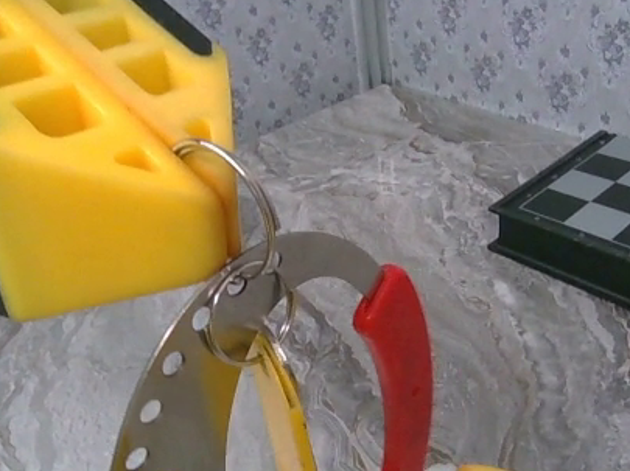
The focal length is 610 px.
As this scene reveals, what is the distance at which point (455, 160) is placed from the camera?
0.68m

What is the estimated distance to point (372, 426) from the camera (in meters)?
0.39

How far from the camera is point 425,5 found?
2.731 ft

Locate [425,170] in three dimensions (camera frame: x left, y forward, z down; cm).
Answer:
(-12.2, 67.5, -7.1)

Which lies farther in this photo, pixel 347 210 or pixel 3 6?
pixel 347 210

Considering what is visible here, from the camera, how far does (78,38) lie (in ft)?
0.34

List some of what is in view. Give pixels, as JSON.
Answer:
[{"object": "keyring", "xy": [170, 390]}, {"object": "yellow key", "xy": [290, 440]}, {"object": "small wire ring", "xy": [259, 196]}]

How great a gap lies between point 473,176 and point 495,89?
0.20 metres

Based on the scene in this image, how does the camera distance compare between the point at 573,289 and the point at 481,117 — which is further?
the point at 481,117

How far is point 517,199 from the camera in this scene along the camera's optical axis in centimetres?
52.1

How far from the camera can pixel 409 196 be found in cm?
63.2

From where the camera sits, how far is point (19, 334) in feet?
1.75

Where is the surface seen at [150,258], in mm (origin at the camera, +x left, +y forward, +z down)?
(25, 92, 4)

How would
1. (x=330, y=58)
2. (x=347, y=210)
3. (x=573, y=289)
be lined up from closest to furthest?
(x=573, y=289) → (x=347, y=210) → (x=330, y=58)

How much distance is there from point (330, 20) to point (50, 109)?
84.5 centimetres

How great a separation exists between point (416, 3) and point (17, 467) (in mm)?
730

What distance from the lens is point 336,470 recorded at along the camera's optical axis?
0.37 metres

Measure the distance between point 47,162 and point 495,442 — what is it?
352mm
